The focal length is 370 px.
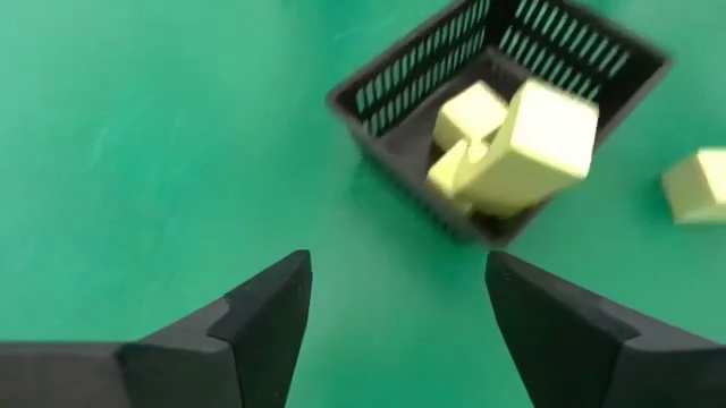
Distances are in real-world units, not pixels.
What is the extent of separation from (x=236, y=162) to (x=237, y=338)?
18.4cm

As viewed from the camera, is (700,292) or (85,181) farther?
(85,181)

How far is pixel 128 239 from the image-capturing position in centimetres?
20.9

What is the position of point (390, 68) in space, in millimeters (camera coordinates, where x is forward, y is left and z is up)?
(197, -13, 75)

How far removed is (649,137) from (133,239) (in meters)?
0.32

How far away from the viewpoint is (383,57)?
19.0 cm

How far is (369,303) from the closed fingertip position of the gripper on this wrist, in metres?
0.09

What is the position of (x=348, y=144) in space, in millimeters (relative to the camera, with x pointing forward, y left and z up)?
(234, 11, 40)

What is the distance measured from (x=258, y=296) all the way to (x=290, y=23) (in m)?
0.26

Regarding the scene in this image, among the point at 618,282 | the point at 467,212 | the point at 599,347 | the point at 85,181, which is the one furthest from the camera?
the point at 85,181

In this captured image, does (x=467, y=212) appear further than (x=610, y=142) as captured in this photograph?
No

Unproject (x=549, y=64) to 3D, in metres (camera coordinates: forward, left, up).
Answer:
(0.246, -0.124, 0.097)

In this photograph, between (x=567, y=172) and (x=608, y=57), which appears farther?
(x=608, y=57)

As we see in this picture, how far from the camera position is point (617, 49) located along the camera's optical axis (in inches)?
7.98

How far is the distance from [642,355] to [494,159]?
3.73 inches

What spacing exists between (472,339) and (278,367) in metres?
0.14

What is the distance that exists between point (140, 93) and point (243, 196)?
0.365 feet

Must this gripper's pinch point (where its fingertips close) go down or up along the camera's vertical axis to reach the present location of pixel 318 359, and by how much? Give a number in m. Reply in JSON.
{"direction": "down", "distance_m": 0.058}

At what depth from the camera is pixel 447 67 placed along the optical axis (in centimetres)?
23.7

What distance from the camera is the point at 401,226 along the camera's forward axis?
21.2cm

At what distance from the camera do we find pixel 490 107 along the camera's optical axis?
0.20 meters

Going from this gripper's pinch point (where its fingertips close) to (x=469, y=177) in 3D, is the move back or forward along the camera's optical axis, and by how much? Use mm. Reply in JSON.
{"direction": "forward", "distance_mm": 51}

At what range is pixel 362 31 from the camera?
271mm

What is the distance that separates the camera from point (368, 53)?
262mm

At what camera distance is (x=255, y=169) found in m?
0.23

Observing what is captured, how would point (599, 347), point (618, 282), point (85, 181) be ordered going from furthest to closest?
1. point (85, 181)
2. point (618, 282)
3. point (599, 347)

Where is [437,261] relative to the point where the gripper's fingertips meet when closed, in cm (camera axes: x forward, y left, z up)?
(9.5, -2.9, -1.1)
